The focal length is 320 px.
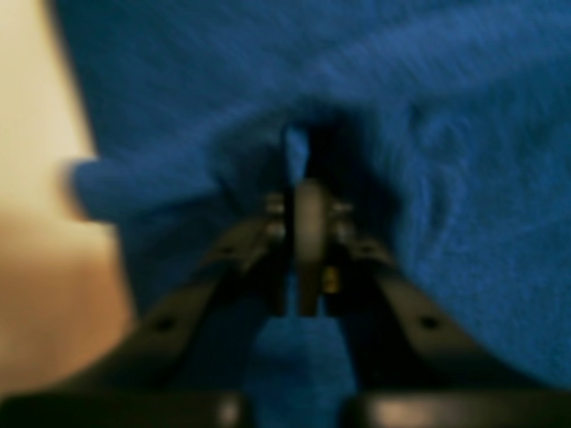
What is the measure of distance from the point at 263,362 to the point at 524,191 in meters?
0.135

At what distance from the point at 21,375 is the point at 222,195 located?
4.54 inches

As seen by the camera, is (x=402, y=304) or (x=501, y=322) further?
(x=501, y=322)

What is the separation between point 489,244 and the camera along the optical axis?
5.41 inches

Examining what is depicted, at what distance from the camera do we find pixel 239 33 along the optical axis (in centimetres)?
13.7

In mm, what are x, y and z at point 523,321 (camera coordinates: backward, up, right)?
(-140, -49, 108)

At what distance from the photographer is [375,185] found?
125 mm

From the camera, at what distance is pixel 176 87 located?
0.138 meters

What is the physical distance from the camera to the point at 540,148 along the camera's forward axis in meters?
0.134

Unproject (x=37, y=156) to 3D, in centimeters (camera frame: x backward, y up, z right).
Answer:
(-13.8, 2.4, -10.2)

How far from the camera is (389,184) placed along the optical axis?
4.84 inches

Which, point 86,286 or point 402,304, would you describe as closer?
point 402,304

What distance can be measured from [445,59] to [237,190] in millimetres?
98

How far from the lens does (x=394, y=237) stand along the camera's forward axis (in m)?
0.126

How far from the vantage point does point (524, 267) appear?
0.138 meters

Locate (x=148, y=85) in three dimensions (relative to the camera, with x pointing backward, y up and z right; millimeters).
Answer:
(-137, 53, -57)

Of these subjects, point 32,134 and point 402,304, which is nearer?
point 402,304

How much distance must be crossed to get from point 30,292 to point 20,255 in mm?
16

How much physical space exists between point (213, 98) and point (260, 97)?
0.020 m

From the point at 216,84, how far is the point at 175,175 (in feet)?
0.139

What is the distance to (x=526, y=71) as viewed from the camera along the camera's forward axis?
5.22 inches
